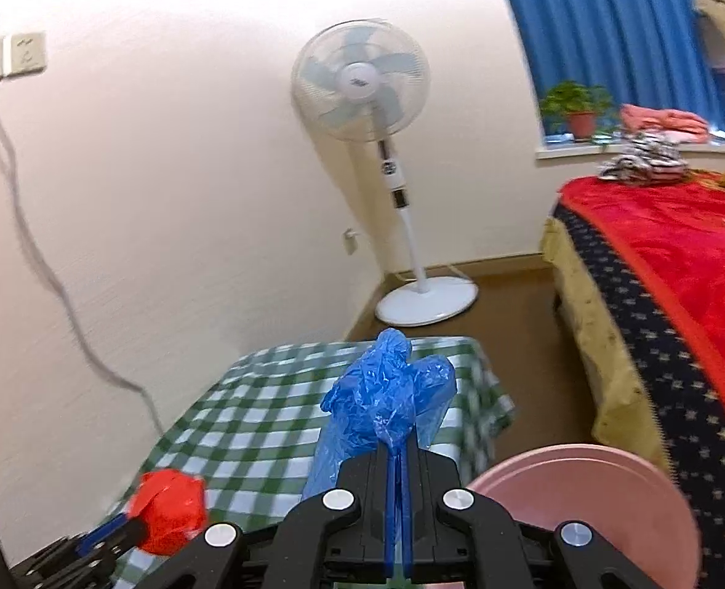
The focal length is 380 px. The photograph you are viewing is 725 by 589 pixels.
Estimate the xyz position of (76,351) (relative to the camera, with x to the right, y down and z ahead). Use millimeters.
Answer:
(-421, 67, 431)

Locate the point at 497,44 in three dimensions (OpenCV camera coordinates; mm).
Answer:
(482, -977, 1153)

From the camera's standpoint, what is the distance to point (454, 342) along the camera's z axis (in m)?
0.56

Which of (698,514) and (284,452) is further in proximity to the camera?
(284,452)

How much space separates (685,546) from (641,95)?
7.206ft

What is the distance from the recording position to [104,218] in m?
0.50

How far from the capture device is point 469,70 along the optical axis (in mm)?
1230

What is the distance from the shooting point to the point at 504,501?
33.0 cm

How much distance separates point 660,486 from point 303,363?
1.849 ft

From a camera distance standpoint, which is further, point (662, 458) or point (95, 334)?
point (95, 334)

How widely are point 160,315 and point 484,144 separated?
49.98 inches

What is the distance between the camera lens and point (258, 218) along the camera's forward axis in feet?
3.00

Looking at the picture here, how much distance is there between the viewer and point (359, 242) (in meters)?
1.49

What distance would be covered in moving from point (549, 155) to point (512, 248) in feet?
1.41

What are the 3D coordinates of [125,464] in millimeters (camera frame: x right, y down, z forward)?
(-379, 251, 464)

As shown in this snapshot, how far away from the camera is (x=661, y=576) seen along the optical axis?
187 mm

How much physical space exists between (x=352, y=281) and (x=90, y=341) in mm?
1001

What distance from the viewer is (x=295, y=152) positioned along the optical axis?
1122 millimetres

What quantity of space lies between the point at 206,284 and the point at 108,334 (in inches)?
10.08

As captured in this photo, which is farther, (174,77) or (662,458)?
(174,77)

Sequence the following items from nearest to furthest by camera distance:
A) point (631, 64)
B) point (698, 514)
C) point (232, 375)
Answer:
1. point (698, 514)
2. point (232, 375)
3. point (631, 64)

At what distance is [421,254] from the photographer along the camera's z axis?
1.61m

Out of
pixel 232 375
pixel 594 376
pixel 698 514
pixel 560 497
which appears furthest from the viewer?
pixel 232 375
